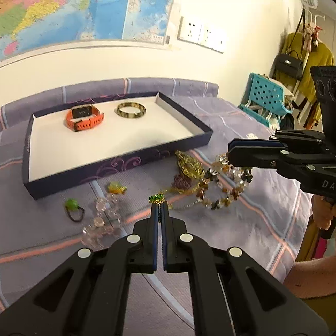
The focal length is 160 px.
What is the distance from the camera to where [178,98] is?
16.47 inches

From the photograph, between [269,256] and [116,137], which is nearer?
[269,256]

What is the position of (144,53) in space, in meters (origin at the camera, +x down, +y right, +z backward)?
(-0.320, -0.060, -0.358)

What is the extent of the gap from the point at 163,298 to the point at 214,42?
27.68 inches

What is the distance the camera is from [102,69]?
12.67 inches

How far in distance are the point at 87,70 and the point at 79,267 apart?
0.407m

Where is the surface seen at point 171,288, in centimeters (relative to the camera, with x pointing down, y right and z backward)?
(11.3, 0.6, -11.7)

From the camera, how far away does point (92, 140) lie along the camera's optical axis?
233 millimetres

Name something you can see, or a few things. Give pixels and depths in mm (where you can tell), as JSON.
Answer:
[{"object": "teal stool", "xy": [263, 99], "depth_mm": 735}, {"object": "dark blue tray", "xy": [115, 165], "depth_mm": 188}, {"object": "orange watch", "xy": [83, 118]}, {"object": "purple plaid bedsheet", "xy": [247, 227], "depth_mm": 180}, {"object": "gold bangle", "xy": [130, 110]}, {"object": "green ring", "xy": [72, 207]}]

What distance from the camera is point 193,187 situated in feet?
0.694

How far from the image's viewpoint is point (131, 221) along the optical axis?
0.160 m

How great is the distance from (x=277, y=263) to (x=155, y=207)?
18.6 cm

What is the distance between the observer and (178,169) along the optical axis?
232 millimetres

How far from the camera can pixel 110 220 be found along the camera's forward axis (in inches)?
6.06

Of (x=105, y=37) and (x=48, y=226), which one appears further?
(x=105, y=37)

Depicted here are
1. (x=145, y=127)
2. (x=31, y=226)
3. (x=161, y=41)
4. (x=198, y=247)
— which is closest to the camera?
(x=198, y=247)

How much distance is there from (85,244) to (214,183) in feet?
0.611

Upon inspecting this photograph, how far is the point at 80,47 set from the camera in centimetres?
24.5
